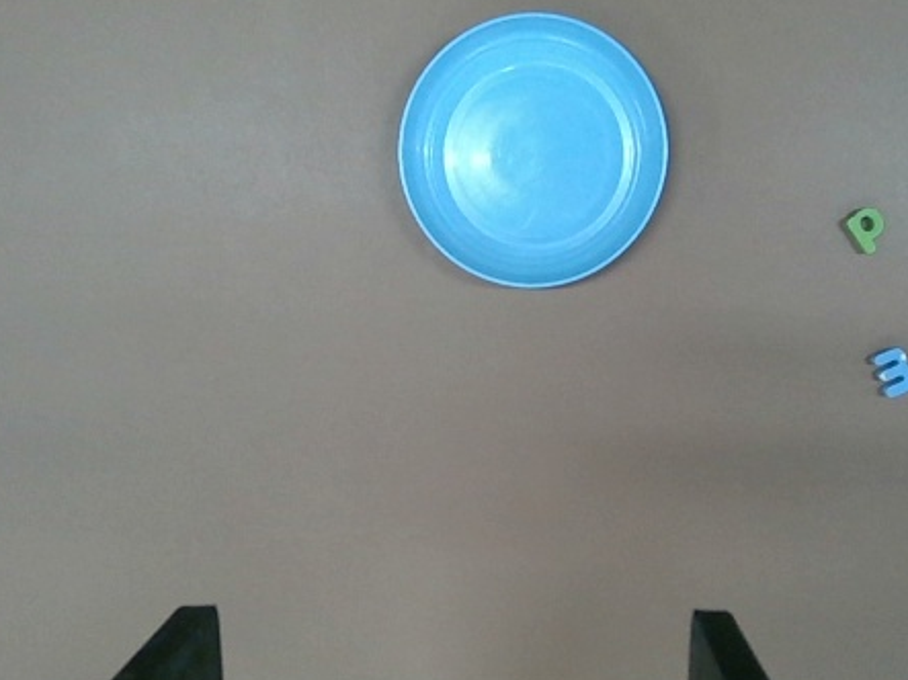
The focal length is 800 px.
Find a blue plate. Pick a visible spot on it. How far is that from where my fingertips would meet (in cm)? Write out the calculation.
Where the fingertips would meet: pixel (454, 655), depth ≈ 16.4 cm
Blue plate: pixel (531, 146), depth ≈ 60.7 cm
Forward = object depth - fingertip depth = 60.7 - 16.4 = 44.3 cm
Right of the fingertips ≈ 3.1 cm
Down from the fingertips ≈ -22.2 cm
Distance = sqrt(forward^2 + right^2 + down^2) = sqrt(44.3^2 + 3.1^2 + (-22.2)^2) = 49.6 cm
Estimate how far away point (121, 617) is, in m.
0.683
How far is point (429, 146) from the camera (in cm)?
60.4
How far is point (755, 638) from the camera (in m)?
0.664
